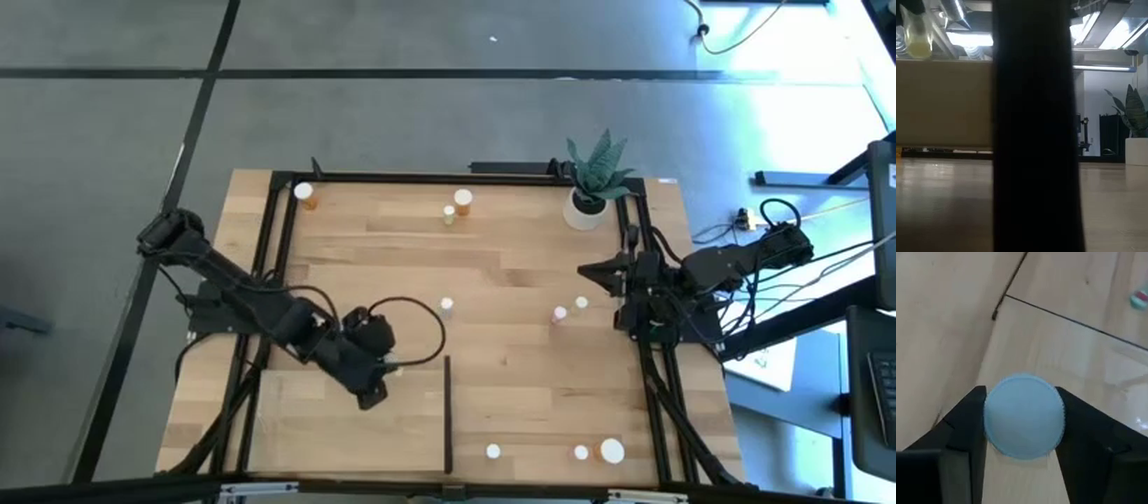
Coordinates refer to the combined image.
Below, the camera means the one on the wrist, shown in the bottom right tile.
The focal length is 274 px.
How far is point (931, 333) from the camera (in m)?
0.274
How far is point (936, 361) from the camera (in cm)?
26.9
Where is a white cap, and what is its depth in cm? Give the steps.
Position in the image: (1024, 415)
Edges: (1024, 373), (1024, 459)
Span in pixels = 459 − 373 = 86 px
Physical span ≈ 2.7 cm
Depth = focal length × physical span / span in pixels = 274 × 2.7 / 86 = 8.6 cm
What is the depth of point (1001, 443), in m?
0.087
